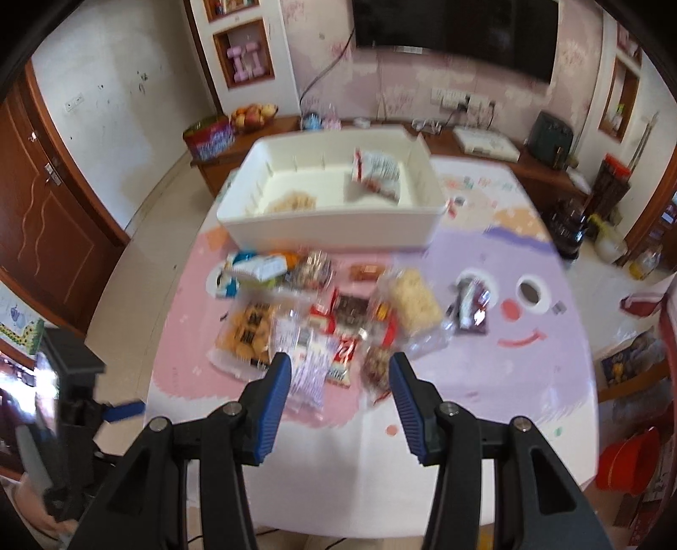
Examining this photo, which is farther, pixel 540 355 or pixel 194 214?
pixel 194 214

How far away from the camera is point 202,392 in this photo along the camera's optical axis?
0.927 ft

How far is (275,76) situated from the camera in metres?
0.96

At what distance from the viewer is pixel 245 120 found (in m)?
0.99

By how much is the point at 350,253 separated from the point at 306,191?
0.18 m

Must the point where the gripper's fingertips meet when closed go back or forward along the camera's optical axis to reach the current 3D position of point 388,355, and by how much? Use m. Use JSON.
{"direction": "forward", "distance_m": 0.129}

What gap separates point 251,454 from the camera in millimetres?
64

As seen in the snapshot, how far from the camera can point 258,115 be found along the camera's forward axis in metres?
1.00

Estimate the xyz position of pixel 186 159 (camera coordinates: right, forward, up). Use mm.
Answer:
(-1542, 2034, 1334)

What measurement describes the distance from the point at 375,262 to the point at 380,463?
0.806 ft

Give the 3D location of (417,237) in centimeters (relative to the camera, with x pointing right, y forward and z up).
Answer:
(10.5, 33.3, 7.3)

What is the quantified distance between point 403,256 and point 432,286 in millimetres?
62

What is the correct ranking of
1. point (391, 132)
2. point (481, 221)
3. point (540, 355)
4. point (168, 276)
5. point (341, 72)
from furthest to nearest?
point (168, 276)
point (341, 72)
point (391, 132)
point (481, 221)
point (540, 355)

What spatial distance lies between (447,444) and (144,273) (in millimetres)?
1807

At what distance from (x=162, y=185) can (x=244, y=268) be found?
233.4cm

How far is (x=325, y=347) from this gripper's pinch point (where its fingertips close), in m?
0.13

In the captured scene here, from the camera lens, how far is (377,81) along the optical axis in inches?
40.53

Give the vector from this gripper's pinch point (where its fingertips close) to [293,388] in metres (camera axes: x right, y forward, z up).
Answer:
(-0.043, 0.096, -0.053)

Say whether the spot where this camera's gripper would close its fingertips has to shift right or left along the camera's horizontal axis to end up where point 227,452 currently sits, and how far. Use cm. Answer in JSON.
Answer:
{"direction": "left", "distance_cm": 3.3}

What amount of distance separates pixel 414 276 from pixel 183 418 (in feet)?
1.15

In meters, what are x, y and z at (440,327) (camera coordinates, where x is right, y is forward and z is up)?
(0.118, 0.285, -0.043)

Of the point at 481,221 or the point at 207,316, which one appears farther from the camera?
the point at 481,221

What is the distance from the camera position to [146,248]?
4.717ft

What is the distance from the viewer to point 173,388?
28.8 centimetres

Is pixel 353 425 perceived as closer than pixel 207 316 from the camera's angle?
Yes

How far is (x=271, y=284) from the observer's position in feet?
1.02

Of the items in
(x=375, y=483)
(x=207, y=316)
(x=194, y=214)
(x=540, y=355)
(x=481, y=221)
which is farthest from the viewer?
(x=194, y=214)
